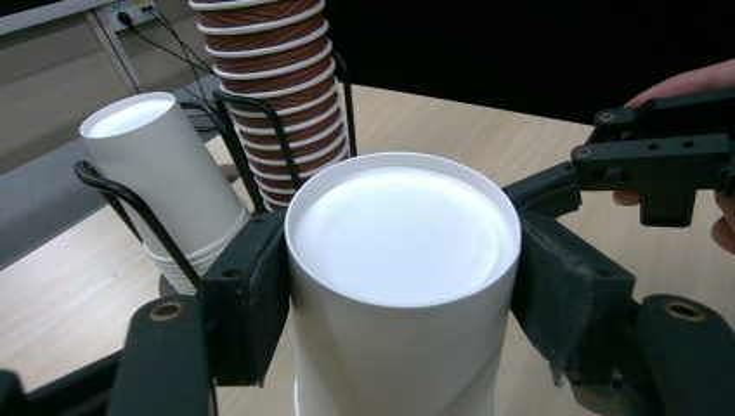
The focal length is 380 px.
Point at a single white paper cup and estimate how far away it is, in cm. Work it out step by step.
Position in the image: (399, 260)
Edges: (292, 284), (512, 284)
Apparent size = 512 - 292 = 220 px
Physical size: about 4.8 cm
Depth = focal length * physical size / apparent size = 380 * 4.8 / 220 = 8.3 cm
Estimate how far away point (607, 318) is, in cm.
6.8
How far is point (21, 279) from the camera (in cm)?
33.8
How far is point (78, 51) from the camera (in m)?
1.234
